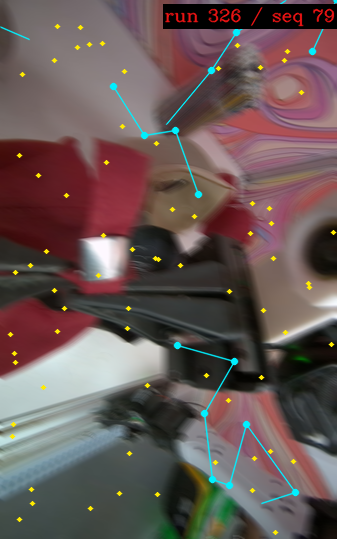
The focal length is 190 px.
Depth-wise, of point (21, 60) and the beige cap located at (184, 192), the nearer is point (21, 60).
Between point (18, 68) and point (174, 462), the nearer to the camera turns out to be point (18, 68).
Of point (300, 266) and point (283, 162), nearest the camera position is point (300, 266).
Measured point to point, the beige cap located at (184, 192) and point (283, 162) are 17.4 in apart.
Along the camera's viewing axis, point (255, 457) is 22.2 in out.
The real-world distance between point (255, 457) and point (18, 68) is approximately 39.0 in.
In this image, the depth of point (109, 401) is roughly 16.2 in.
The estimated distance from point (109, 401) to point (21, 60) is 23.5 in.
